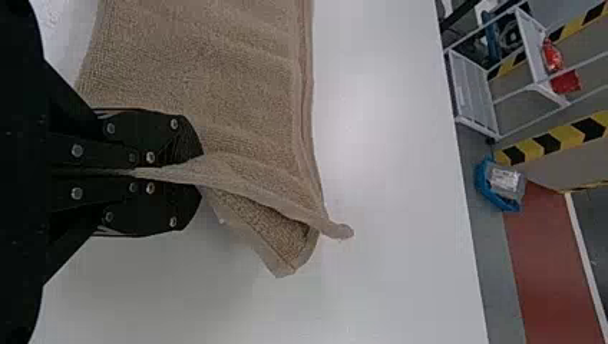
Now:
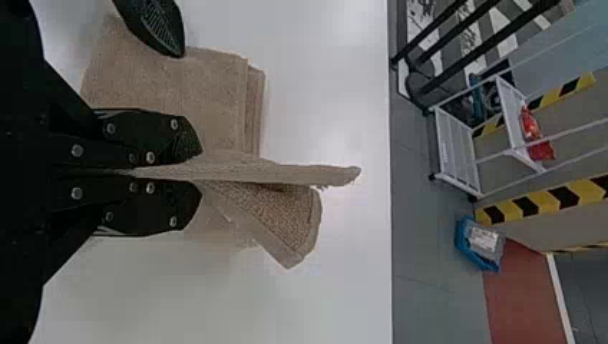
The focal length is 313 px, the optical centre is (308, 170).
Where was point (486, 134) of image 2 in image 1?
[503, 73]
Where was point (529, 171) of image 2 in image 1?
[552, 105]
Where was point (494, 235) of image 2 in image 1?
[515, 175]
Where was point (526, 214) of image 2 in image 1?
[548, 151]
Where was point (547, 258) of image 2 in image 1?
[564, 197]
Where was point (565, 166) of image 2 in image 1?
[591, 97]
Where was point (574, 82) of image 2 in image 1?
[599, 7]
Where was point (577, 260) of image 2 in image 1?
[592, 197]
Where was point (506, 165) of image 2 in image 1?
[528, 102]
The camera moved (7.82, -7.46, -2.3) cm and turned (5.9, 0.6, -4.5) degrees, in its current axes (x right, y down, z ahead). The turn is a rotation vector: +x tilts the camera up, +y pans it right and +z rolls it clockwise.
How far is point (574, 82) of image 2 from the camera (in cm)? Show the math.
In image 1: (599, 7)
Lens distortion: small
Corrected for the turn = (599, 7) rotated by (-5.9, -0.6, 4.5) degrees = (591, 69)
Shift in x = 591 - 574 = 17 px
Pixels from centre = 591 - 308 = 283 px
Depth = (focal length × move right - pixels from centre × move ahead) / shift = (313 × 7.82 - 283 × (-2.3)) / 17 = (2447.66 - (-650.9)) / 17 = 3098.56 / 17 = 182.3 cm
